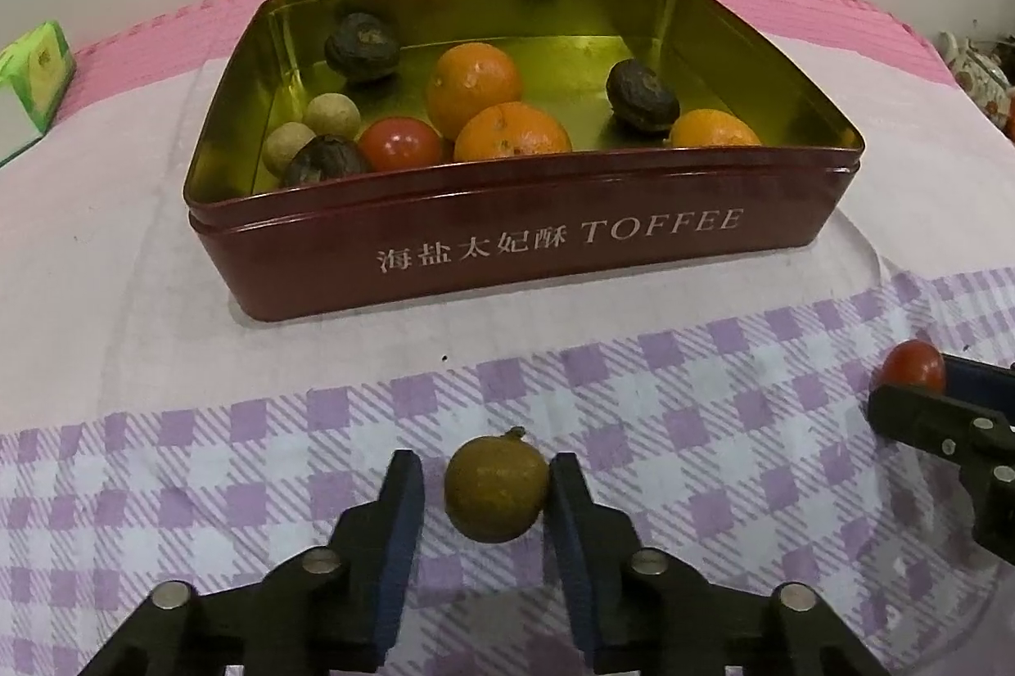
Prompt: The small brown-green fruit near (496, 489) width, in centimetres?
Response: 2.5 centimetres

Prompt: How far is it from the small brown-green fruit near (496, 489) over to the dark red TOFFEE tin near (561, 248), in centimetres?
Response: 7.9 centimetres

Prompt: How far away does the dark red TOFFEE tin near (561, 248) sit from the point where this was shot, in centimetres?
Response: 15.4 centimetres

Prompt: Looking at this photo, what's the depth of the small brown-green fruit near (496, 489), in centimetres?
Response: 10.8 centimetres

